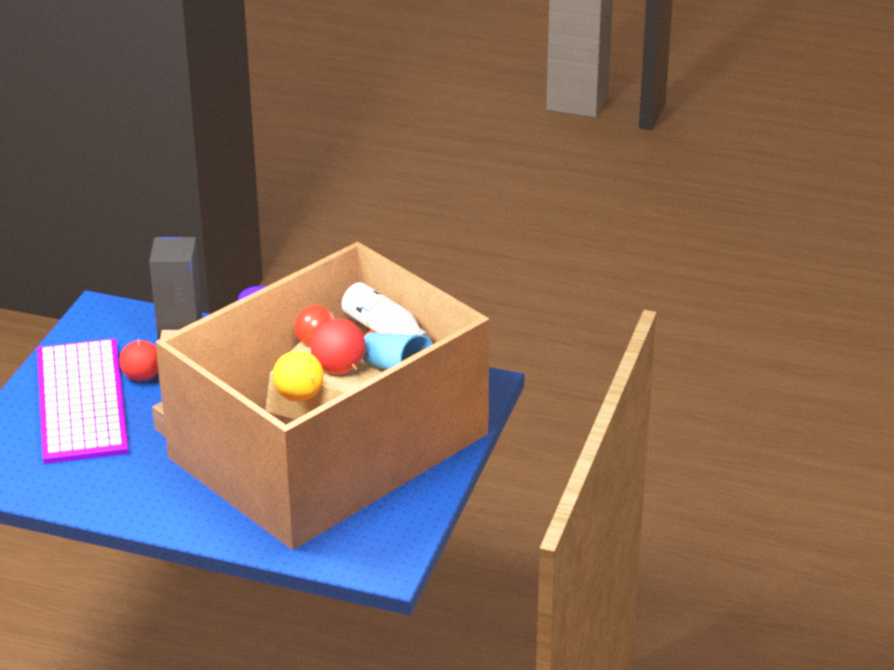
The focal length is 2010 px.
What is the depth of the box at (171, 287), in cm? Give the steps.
True span ≈ 7.4 cm
Endpoints: (153, 289), (199, 285)
Span in pixels = √((199 - 153)² + (289 - 285)²) = 46 px
Distance from the camera = focal length × true span / span in pixels = 2010 × 7.4 / 46 = 323.3 cm
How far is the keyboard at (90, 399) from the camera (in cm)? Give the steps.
True span ≈ 12.9 cm
Endpoints: (40, 405), (121, 396)
Span in pixels = √((121 - 40)² + (405 - 396)²) = 81 px
Distance from the camera = focal length × true span / span in pixels = 2010 × 12.9 / 81 = 320.1 cm
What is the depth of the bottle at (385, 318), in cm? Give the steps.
True span ≈ 5.4 cm
Endpoints: (377, 333), (395, 303)
Span in pixels = √((395 - 377)² + (333 - 303)²) = 35 px
Distance from the camera = focal length × true span / span in pixels = 2010 × 5.4 / 35 = 310.1 cm
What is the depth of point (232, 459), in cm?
295.4
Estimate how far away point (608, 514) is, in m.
3.058
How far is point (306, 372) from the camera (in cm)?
293.9
